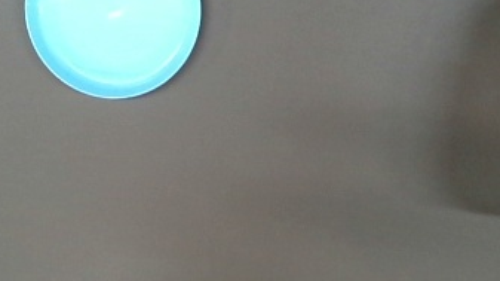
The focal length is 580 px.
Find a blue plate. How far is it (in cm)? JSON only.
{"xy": [114, 8], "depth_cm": 61.2}
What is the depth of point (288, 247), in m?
0.667
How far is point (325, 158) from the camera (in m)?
0.647
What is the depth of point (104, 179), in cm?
65.5
